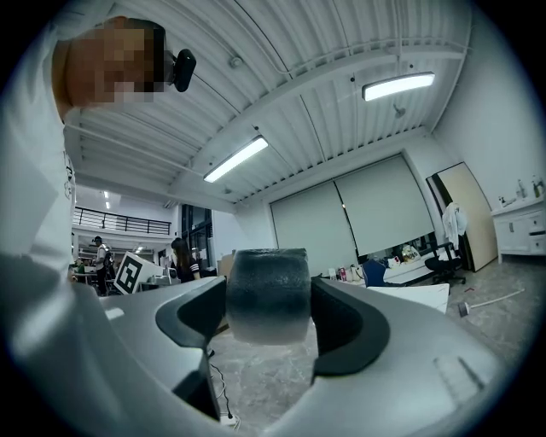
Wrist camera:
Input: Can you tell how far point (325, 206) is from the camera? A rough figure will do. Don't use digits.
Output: two hundred ninety-two centimetres
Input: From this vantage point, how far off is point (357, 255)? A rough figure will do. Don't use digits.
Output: two hundred thirty-nine centimetres
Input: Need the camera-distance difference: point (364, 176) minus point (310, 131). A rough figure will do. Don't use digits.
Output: sixty-three centimetres
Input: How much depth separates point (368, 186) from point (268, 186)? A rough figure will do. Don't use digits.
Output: one hundred one centimetres
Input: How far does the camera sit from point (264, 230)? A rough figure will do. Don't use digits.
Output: three hundred fifty-one centimetres
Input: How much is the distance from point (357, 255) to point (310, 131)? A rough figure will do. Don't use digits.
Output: two hundred fifty-nine centimetres
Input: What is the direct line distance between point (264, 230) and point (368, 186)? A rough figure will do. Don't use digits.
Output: two hundred seventy-nine centimetres
